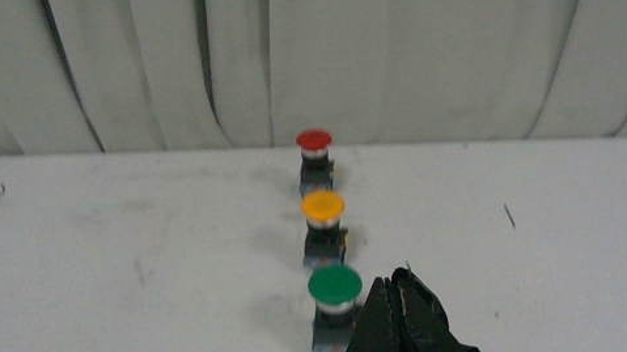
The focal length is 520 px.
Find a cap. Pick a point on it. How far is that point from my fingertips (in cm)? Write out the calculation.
Where the fingertips would meet: pixel (368, 288), depth ~ 10.0 cm
Cap: pixel (314, 139), depth ~ 55.5 cm
Forward = object depth - fingertip depth = 55.5 - 10.0 = 45.5 cm
Right of the fingertips ~ -2.2 cm
Down from the fingertips ~ -5.7 cm
Total distance = sqrt(forward**2 + right**2 + down**2) = sqrt(45.5**2 + (-2.2)**2 + (-5.7)**2) = 45.9 cm
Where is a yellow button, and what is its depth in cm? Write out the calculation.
Location: (322, 204)
Edge pixels: (301, 206), (343, 206)
Span in the image = 343 - 301 = 42 px
Physical span ~ 3.7 cm
Distance = focal length * physical span / span in the image = 520 * 3.7 / 42 = 45.8 cm
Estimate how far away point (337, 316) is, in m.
0.375
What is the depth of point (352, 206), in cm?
57.7
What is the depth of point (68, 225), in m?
0.563
